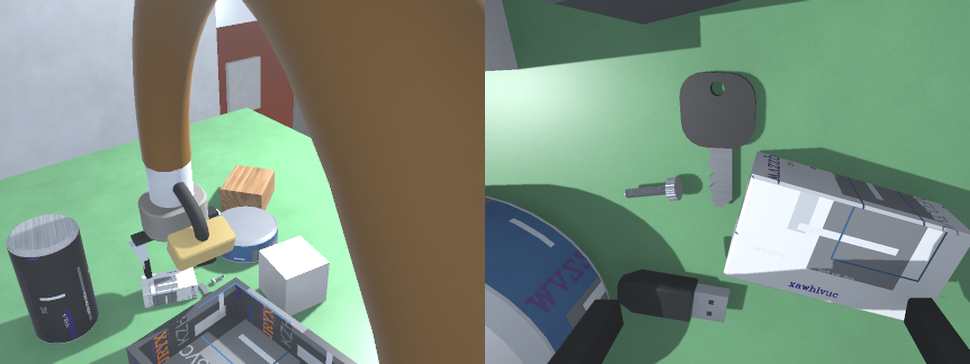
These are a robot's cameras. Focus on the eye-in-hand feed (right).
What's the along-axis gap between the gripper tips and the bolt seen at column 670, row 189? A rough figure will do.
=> 2 cm
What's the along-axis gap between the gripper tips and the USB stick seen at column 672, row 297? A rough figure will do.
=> 2 cm
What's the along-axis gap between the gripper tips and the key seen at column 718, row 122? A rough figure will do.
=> 2 cm
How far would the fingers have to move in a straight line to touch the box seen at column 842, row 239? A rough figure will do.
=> 3 cm
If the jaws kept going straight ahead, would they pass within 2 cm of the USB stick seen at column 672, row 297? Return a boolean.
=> false
